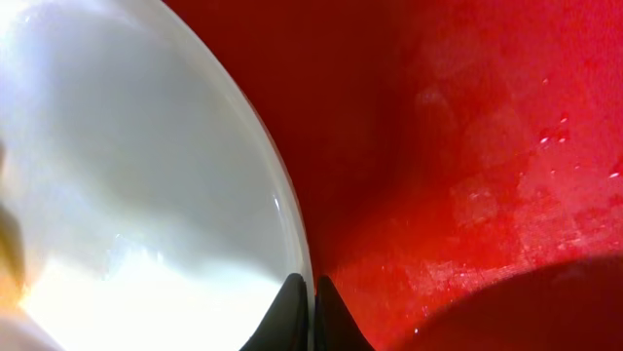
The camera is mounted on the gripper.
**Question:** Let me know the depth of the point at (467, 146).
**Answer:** 0.083 meters

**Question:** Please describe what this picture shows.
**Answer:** The picture shows a close view of a smooth white object with a curved edge beside a glossy red surface, with dark pointed tips at the bottom.

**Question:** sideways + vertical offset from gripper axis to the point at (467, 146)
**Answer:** 0.042 meters to the right, 0.043 meters up

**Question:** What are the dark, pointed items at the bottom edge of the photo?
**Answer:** Gripper fingertips

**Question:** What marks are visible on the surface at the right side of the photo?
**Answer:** Small droplets or wet-looking specks

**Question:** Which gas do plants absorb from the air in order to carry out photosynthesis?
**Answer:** Carbon dioxide

